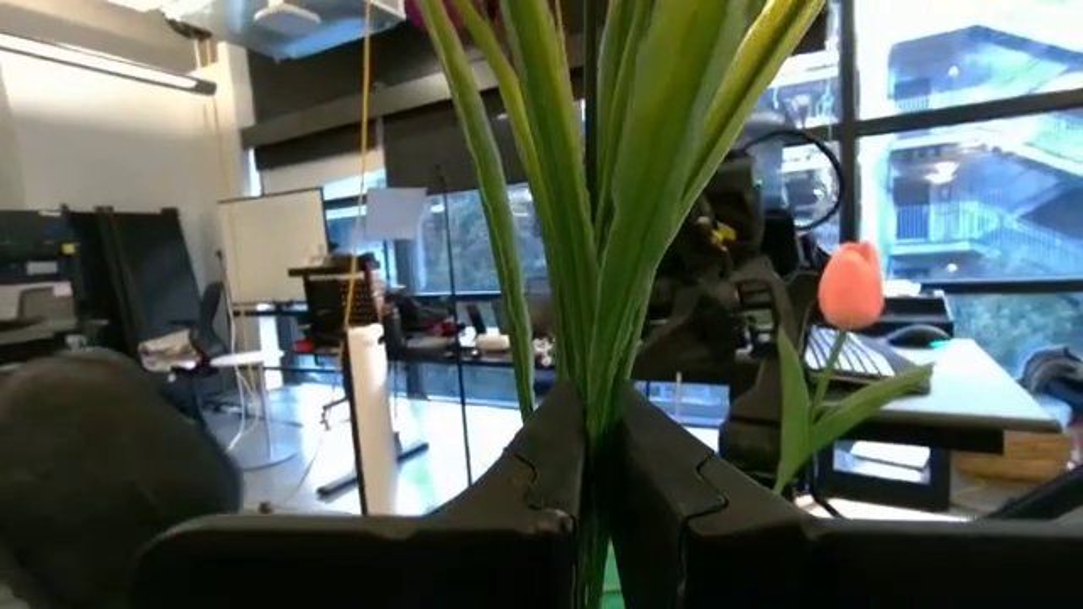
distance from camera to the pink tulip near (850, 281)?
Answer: 30.2 centimeters.
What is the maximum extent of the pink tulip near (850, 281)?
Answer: 5.1 centimeters.
